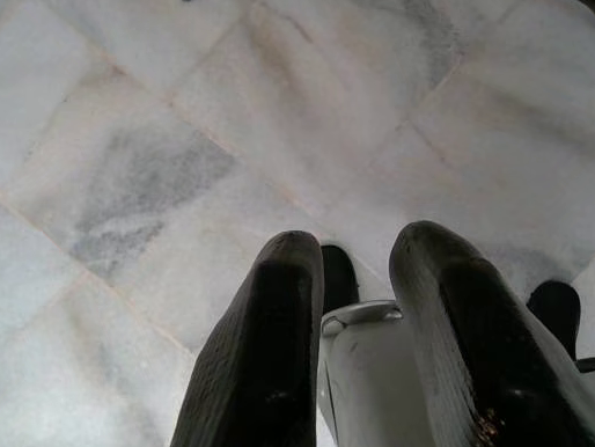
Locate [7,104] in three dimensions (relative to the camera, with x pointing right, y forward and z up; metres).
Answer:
(-0.403, 0.675, 0.166)

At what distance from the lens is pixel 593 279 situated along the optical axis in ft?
2.001

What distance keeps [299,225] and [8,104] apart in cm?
43.9

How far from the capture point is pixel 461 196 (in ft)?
2.060

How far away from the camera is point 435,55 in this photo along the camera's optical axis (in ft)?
2.098

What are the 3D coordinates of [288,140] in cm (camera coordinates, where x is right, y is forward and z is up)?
(-1.1, 64.7, 11.3)

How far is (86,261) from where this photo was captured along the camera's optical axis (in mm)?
659

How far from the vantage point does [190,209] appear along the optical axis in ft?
2.137

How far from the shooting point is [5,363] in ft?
2.166

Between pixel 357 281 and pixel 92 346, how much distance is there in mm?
367

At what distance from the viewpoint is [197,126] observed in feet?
2.150

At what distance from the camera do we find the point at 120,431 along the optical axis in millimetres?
644

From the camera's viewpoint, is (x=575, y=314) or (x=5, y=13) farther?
(x=5, y=13)

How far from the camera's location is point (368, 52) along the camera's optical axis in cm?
64.6

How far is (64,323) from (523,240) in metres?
0.630

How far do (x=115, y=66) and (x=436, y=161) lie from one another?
465 mm

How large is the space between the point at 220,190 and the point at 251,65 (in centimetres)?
17.9

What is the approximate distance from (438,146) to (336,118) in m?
0.144

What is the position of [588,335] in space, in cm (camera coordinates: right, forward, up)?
(38.7, 60.7, -14.9)
